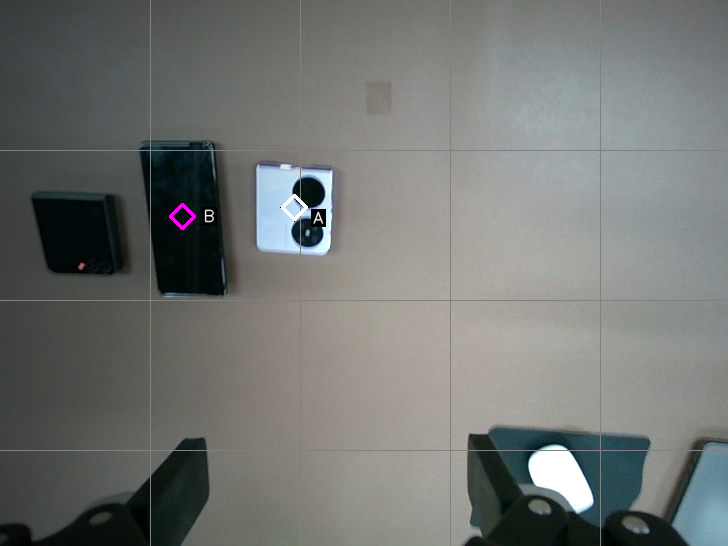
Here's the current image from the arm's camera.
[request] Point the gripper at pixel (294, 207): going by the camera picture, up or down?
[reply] Move up in the image.
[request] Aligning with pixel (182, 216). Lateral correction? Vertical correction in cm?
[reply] About 17.6cm left and 9.9cm up.
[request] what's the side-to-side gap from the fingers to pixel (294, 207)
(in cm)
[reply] 6.2cm left, more or less.
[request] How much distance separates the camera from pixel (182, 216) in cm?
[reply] About 44.1cm.
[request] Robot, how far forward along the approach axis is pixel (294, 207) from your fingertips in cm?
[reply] Estimated 28.2cm.
